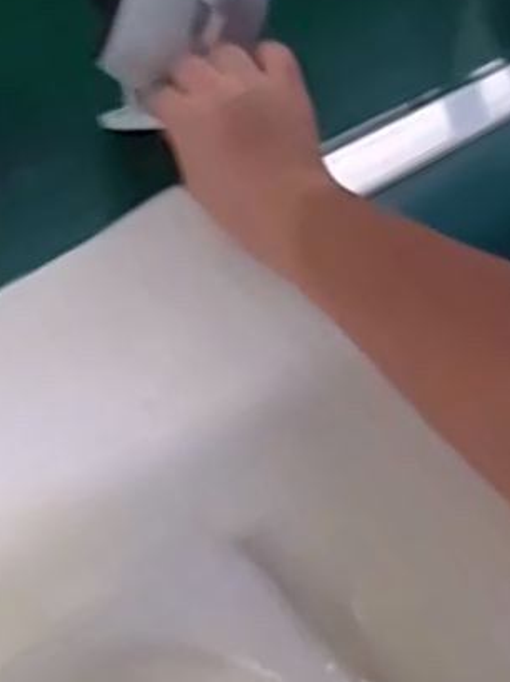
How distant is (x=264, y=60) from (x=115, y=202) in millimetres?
164

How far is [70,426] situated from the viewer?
417mm

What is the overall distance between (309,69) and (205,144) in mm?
873

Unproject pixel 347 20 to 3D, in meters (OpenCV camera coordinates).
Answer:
(0.120, -0.418, 1.177)

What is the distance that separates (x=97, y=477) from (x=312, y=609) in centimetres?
10.5

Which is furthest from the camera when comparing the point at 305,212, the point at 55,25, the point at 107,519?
the point at 55,25

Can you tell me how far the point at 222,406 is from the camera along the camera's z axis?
412 millimetres

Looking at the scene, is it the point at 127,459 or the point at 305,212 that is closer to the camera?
the point at 127,459

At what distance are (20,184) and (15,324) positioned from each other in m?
0.159

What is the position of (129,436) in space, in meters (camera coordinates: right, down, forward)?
(-0.054, 0.040, 0.410)

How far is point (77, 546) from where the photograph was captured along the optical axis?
1.247ft

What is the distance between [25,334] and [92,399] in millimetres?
49

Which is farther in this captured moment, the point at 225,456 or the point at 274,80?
the point at 274,80

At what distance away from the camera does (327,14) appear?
1.188 meters

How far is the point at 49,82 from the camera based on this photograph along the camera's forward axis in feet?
2.577

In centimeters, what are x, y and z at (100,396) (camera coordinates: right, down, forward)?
(-6.9, 2.4, 42.5)

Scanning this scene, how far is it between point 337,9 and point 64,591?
3.202 ft

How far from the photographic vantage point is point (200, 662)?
12.33 inches

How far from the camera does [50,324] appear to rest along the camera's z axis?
447 mm

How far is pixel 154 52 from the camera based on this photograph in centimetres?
47.4

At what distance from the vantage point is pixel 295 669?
0.309 metres

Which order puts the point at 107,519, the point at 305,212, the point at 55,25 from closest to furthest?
1. the point at 107,519
2. the point at 305,212
3. the point at 55,25

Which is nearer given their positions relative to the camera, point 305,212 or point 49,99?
point 305,212
